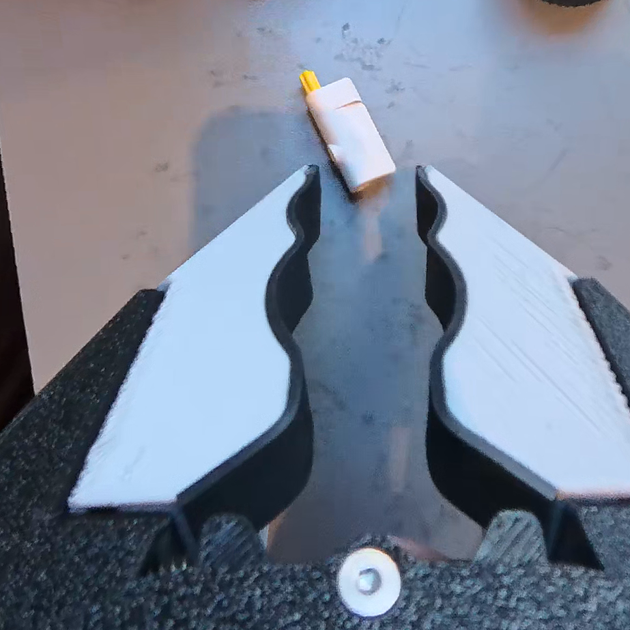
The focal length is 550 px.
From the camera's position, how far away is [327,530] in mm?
159

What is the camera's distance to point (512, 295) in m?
0.09

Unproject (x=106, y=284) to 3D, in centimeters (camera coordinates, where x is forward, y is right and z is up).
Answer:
(16.4, -5.7, 1.1)

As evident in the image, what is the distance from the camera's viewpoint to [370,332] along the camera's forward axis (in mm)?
160

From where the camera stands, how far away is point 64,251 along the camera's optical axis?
0.17 m

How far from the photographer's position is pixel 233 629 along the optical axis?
0.05 m

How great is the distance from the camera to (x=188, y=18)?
0.541ft

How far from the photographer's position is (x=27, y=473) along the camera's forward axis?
73 millimetres

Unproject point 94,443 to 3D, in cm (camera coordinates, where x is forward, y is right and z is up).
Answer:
(7.5, -2.7, -1.5)

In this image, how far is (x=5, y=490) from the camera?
71 mm

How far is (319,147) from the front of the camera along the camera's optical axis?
162mm
